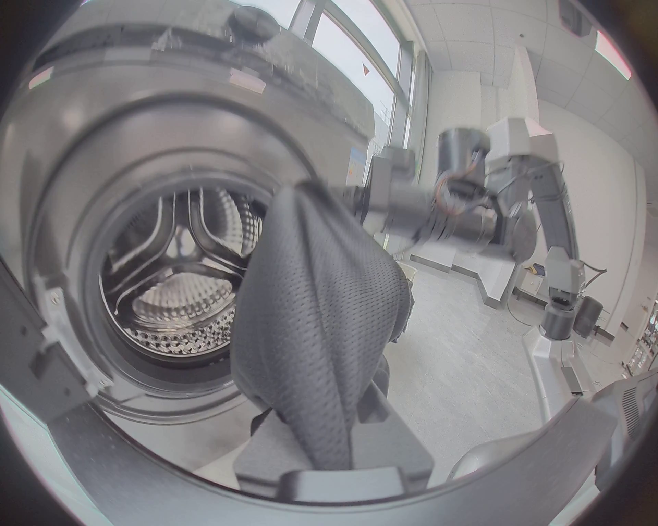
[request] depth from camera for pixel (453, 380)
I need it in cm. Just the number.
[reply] 61.7
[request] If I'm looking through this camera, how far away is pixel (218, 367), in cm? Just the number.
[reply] 26.4
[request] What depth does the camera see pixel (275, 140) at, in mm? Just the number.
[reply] 183
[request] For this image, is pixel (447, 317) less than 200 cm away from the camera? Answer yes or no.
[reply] Yes
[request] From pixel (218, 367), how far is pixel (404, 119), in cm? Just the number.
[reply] 241.8
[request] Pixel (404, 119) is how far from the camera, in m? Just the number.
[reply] 1.554
